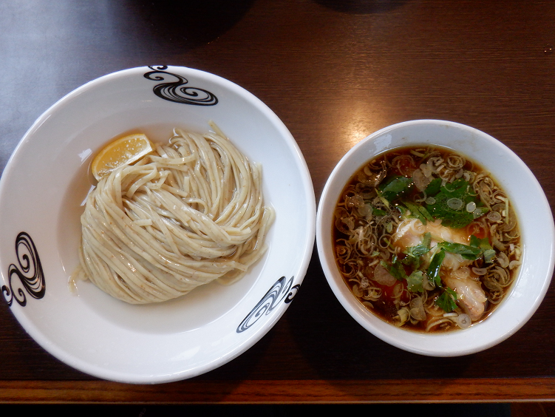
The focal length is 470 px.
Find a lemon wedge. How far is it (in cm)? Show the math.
Pixel: (120, 154)
Opposite edges: (91, 170), (148, 139)
Span in pixels = √((148 - 91)² + (170 - 139)²) = 65 px
True span ≈ 5.0 cm
Depth = focal length × true span / span in pixels = 470 × 5.0 / 65 = 36.2 cm
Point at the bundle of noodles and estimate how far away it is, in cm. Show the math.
Pixel: (174, 221)
Opposite edges: (77, 276), (260, 177)
Span in pixels = √((260 - 77)² + (276 - 177)²) = 208 px
True span ≈ 15.6 cm
Depth = focal length × true span / span in pixels = 470 × 15.6 / 208 = 35.2 cm
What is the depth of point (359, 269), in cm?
35.0
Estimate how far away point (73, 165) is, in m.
0.353
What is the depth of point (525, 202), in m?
0.336
